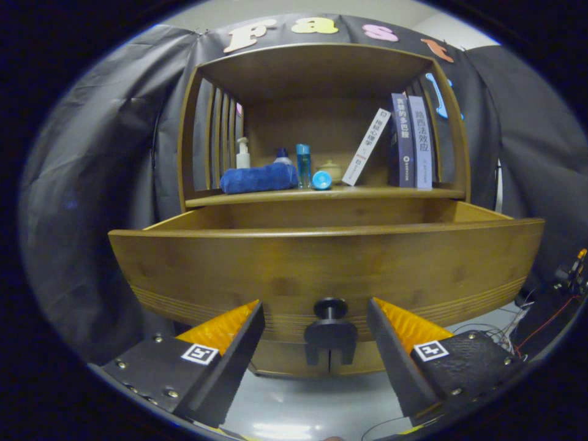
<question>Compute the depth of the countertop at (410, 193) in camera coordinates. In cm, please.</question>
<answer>Approximately 29 cm.</answer>
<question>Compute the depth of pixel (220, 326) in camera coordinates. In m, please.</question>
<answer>It's 0.10 m away.</answer>
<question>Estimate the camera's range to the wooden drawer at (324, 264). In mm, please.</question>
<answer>Roughly 145 mm from the viewpoint.</answer>
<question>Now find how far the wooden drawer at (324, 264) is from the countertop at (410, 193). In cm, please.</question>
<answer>Roughly 24 cm.</answer>
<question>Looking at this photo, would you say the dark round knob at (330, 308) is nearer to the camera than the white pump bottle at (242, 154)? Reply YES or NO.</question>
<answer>YES</answer>
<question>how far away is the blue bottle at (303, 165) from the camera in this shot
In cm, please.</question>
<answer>58 cm or so.</answer>
